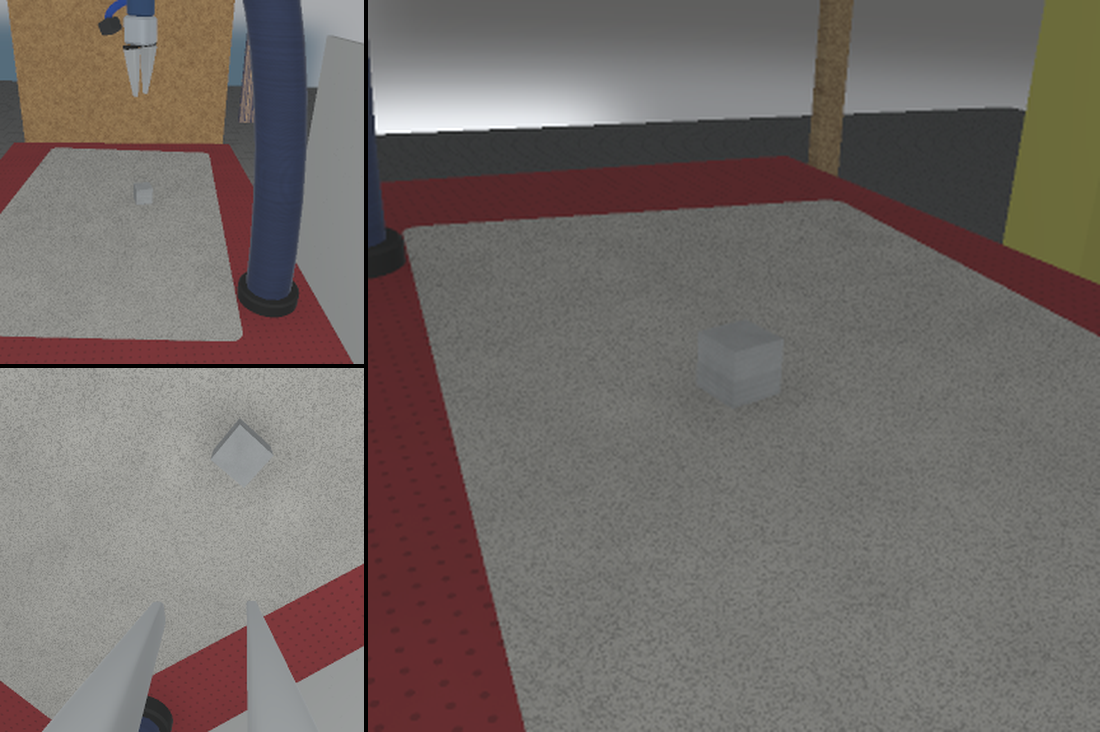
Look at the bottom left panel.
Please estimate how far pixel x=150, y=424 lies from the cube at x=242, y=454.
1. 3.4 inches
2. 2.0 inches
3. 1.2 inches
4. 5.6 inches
1.
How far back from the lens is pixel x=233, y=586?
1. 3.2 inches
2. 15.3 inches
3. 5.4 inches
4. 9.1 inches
2.
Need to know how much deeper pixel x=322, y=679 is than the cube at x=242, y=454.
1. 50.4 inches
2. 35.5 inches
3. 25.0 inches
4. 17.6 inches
4.
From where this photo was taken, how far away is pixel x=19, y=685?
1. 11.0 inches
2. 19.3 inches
2.
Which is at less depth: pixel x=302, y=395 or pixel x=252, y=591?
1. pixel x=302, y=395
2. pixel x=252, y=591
1.
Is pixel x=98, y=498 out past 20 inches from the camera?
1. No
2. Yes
1.
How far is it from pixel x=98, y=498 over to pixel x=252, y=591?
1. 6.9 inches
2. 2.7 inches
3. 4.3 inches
1.
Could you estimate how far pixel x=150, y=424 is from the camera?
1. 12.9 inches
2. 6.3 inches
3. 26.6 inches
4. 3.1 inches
1.
